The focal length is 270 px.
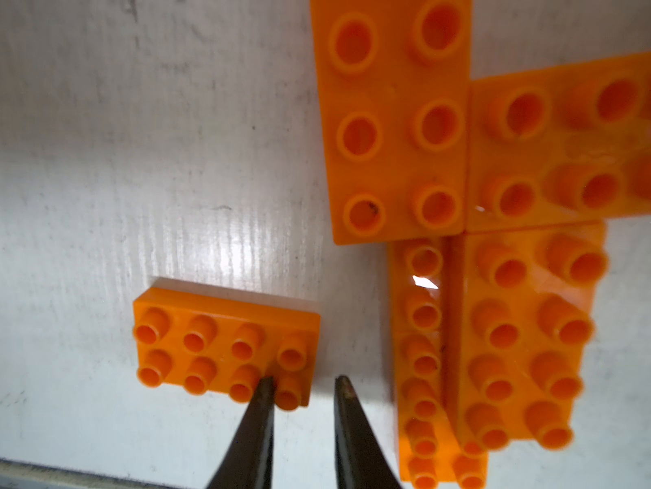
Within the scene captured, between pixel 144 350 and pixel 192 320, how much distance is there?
0.077 ft

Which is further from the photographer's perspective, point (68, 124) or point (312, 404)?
point (312, 404)

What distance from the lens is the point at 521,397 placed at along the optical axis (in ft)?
0.278

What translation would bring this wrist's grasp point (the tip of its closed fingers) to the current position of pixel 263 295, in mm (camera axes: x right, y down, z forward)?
(-16, -32, 4)

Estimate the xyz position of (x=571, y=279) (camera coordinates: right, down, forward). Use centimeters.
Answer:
(5.8, 0.8, 7.0)

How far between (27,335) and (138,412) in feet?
0.179

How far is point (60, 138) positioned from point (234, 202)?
62 millimetres

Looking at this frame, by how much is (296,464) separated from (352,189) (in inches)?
4.70

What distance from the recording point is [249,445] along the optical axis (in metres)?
0.068

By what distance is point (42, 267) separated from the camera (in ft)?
0.320

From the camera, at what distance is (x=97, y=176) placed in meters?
0.088

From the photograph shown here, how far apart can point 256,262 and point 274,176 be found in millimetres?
29

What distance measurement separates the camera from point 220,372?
9.7 centimetres

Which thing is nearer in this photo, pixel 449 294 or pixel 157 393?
pixel 449 294

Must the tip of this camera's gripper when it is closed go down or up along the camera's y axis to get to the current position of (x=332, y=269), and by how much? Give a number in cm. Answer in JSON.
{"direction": "up", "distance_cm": 4.1}

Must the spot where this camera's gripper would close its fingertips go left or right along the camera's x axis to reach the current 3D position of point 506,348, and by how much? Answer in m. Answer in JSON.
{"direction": "right", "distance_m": 0.054}

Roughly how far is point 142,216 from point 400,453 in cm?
12.3

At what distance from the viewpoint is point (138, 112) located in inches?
3.24

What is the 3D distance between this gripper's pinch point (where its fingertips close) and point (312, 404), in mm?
20

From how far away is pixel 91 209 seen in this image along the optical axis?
91mm

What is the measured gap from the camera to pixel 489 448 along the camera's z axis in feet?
0.281

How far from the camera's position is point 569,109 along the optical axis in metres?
0.061

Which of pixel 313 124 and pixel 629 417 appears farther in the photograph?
pixel 629 417

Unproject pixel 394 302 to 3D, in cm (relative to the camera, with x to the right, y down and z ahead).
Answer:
(2.1, 1.6, 8.5)

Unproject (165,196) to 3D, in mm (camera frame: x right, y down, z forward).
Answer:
(-55, -15, 90)
